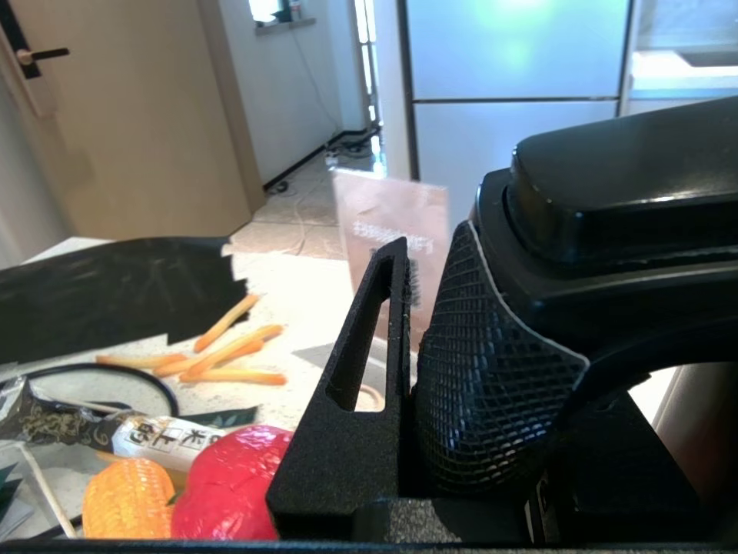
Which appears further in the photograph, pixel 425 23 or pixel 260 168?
pixel 260 168

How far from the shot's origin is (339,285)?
1.789 ft

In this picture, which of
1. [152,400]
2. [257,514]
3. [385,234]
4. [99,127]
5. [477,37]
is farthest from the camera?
[99,127]

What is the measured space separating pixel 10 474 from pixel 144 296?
23.4 centimetres

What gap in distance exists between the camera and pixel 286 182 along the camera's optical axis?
335.8cm

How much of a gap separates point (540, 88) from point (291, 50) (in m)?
2.42

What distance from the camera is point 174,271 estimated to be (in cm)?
61.3

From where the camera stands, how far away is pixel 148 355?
473 millimetres

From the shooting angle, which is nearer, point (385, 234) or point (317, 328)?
point (385, 234)

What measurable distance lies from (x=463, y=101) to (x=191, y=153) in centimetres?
145.7

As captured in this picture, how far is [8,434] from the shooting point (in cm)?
36.5

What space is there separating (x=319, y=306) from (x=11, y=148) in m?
1.84

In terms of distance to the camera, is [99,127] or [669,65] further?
[99,127]

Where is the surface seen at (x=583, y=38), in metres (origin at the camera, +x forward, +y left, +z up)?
(1.353, -0.604, 0.672)

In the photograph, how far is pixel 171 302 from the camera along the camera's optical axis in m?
0.55

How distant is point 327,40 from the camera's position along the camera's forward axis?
381.5cm

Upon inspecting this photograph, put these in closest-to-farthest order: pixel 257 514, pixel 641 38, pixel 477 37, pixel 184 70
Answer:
pixel 257 514 < pixel 477 37 < pixel 641 38 < pixel 184 70

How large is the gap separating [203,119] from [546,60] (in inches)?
68.46

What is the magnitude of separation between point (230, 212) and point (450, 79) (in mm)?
1594

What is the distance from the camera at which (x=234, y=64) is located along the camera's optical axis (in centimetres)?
273.6

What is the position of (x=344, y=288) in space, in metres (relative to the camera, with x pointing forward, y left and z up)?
(0.542, 0.025, -0.012)

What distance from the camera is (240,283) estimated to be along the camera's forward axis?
1.875 ft

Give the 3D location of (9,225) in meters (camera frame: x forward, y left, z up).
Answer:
(1.843, 1.256, 0.181)
